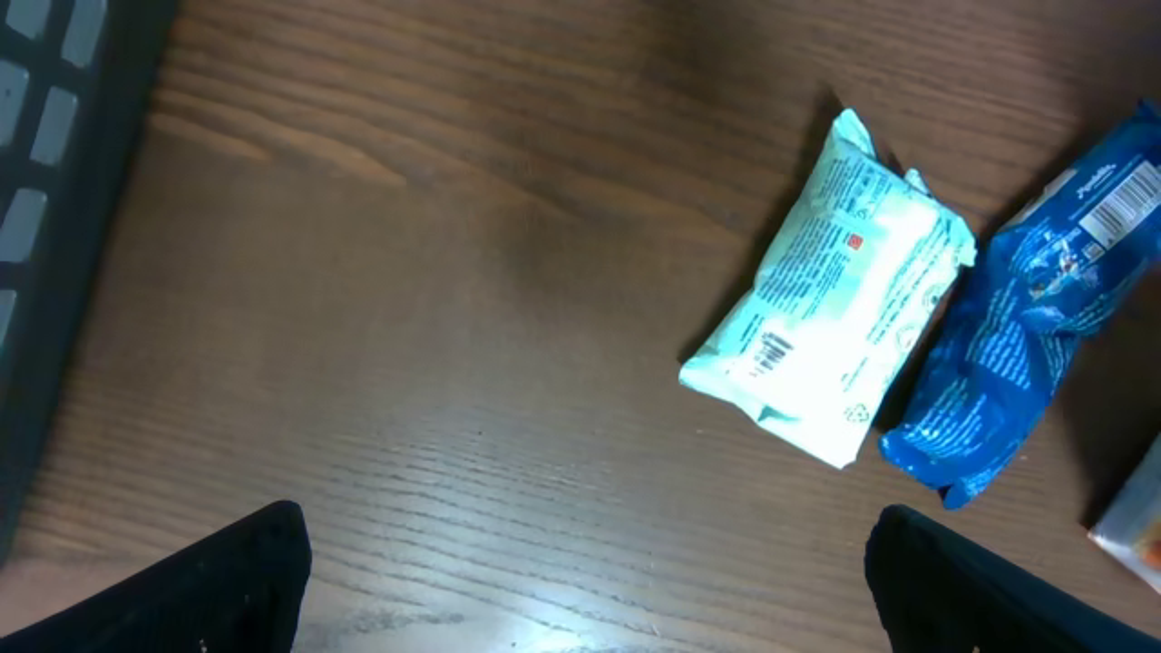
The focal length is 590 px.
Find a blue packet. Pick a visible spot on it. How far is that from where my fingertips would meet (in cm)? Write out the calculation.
Where the fingertips would meet: at (579, 537), depth ≈ 9.5 cm
Blue packet: at (1025, 311), depth ≈ 24.4 cm
Ahead = object depth - fingertip depth = 24.4 - 9.5 = 14.9 cm
Right of the fingertips ≈ 18.5 cm
Down from the fingertips ≈ -4.1 cm
Total distance = sqrt(ahead^2 + right^2 + down^2) = sqrt(14.9^2 + 18.5^2 + (-4.1)^2) = 24.1 cm
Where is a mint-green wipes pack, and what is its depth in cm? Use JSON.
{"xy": [835, 289], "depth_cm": 23.4}
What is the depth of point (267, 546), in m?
0.088
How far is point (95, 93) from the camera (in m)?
0.216
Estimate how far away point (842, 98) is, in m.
0.268
